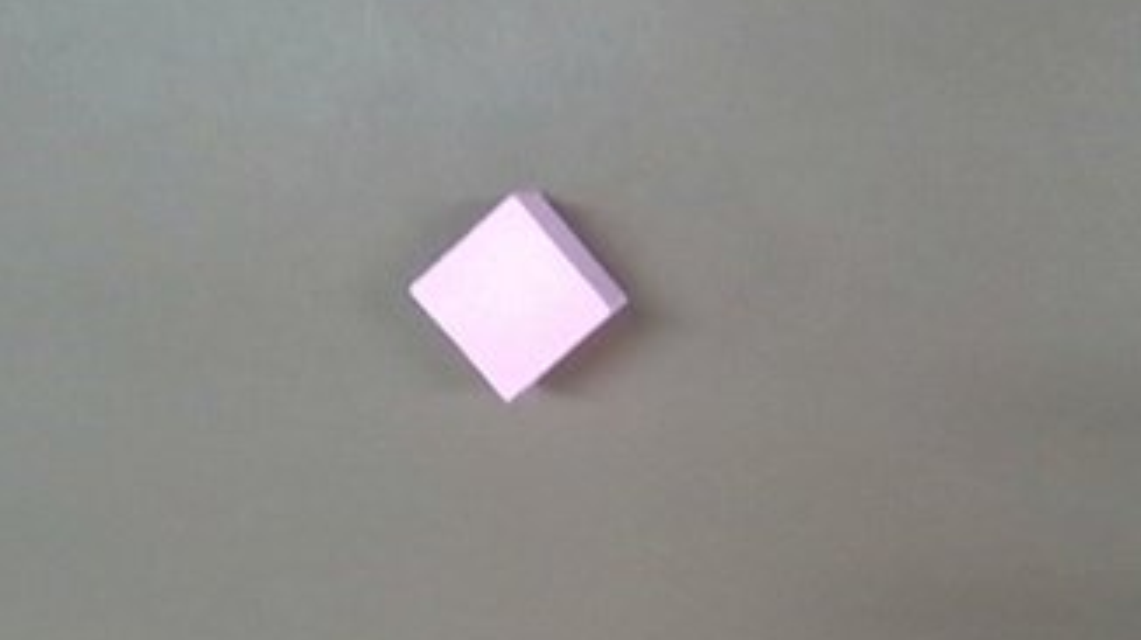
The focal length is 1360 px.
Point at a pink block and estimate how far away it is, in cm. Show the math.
Pixel: (516, 292)
Opposite edges: (468, 235), (570, 351)
Span in the image = √((570 − 468)² + (351 − 235)²) = 154 px
Actual span ≈ 6.2 cm
Depth = focal length × actual span ÷ span in the image = 1360 × 6.2 ÷ 154 = 54.8 cm
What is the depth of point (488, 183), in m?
0.61
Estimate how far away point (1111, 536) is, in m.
0.63
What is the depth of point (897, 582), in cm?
64.1
